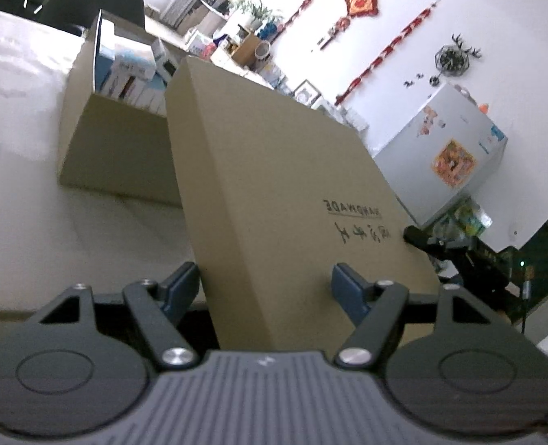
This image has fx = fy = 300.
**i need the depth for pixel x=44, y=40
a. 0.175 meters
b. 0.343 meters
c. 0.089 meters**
b

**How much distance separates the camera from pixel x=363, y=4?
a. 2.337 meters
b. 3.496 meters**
a

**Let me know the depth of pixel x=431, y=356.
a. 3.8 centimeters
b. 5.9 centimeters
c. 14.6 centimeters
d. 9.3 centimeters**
b

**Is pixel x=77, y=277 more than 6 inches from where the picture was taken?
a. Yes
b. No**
a

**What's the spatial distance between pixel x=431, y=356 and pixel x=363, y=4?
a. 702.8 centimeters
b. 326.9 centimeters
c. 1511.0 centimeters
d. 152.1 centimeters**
b

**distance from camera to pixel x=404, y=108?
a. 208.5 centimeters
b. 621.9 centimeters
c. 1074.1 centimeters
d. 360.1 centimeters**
a

